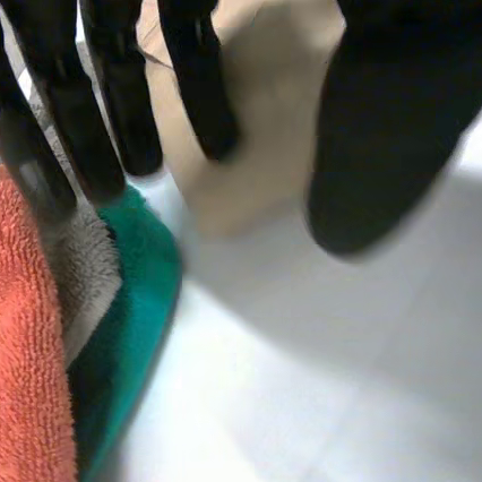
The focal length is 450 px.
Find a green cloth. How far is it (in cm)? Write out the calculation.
Position in the image: (108, 373)
Edge pixels: (95, 476), (147, 208)
Apparent size = sqrt((147 - 95)^2 + (476 - 208)^2) = 273 px
Actual size ≈ 11.4 cm
Distance from the camera = focal length * actual size / apparent size = 450 * 11.4 / 273 = 18.8 cm
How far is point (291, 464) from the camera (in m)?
0.128
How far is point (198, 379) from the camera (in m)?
0.160
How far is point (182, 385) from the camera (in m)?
0.164
